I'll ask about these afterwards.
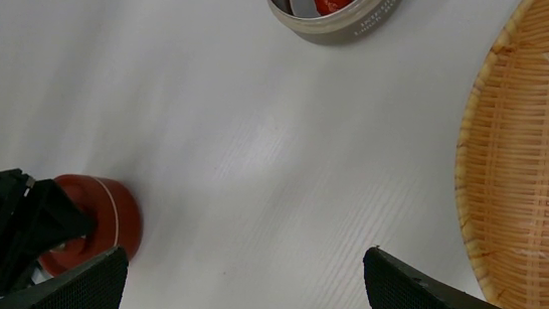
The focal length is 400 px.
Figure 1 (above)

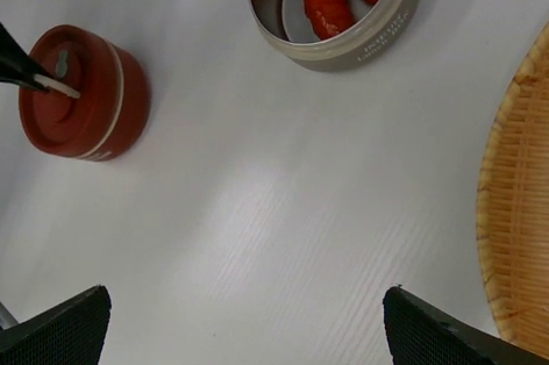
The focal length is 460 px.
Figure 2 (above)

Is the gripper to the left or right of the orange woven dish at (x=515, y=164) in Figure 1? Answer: Left
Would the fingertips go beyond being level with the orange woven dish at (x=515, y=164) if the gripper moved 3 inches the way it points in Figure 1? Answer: No
